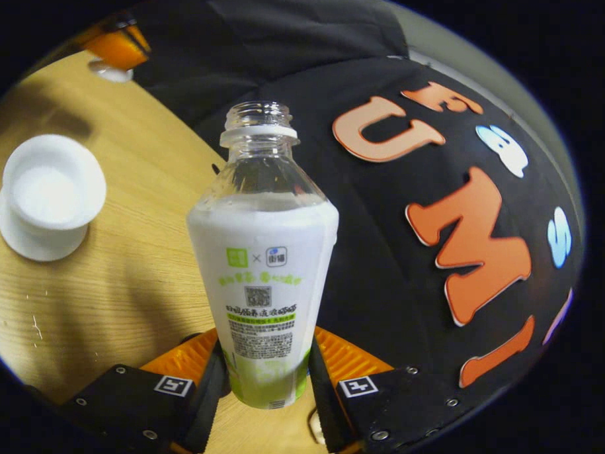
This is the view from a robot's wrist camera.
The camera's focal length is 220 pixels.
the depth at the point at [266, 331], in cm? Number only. 7.7
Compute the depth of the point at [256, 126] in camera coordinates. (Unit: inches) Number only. 3.0
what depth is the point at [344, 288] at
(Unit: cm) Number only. 42.2
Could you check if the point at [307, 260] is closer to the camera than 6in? yes
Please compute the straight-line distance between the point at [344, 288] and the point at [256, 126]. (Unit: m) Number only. 0.410
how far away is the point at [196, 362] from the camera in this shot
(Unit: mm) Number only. 78
